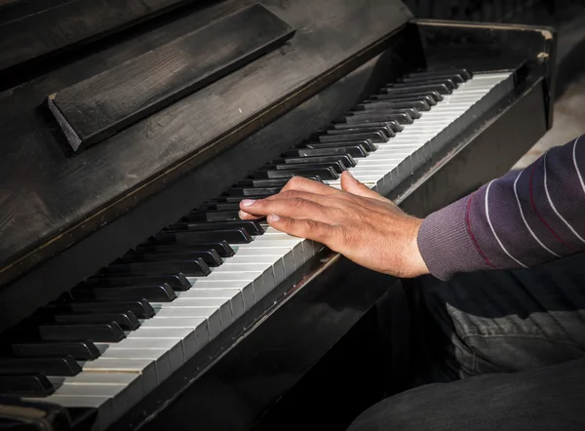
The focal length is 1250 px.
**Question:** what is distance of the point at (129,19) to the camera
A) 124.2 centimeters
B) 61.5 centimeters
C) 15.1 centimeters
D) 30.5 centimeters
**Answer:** A

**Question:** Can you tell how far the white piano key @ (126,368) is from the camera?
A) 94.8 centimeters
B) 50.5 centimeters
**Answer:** A

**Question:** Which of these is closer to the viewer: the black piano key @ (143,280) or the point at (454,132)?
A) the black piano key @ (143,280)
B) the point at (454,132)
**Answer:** A

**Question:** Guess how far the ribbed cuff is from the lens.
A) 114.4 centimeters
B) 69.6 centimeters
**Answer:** A

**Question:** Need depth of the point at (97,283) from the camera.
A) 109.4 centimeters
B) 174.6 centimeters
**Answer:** A

